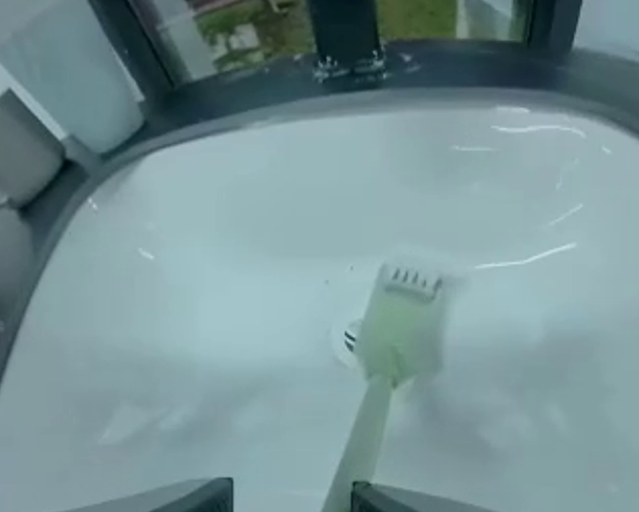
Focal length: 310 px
Measured from the camera, pixel (94,88) is 216 millimetres away.
Straight-line distance, pixel (104,104) to pixel (35,238): 142 millimetres.
The range from the camera to pixel (104,104) is 231 millimetres.
